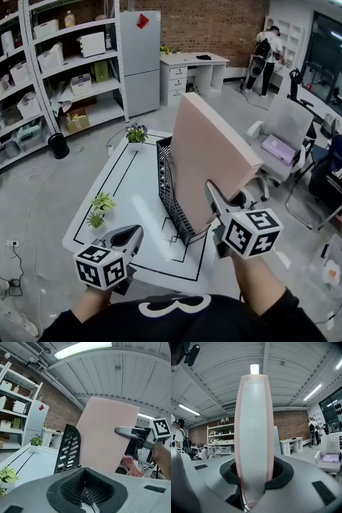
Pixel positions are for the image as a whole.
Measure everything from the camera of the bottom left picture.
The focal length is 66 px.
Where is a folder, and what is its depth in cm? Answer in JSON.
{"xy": [107, 435], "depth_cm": 26.3}
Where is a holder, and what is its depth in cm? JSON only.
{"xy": [66, 448], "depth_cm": 30.9}
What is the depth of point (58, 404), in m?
2.941
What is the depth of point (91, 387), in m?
2.462
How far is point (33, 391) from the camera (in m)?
1.663
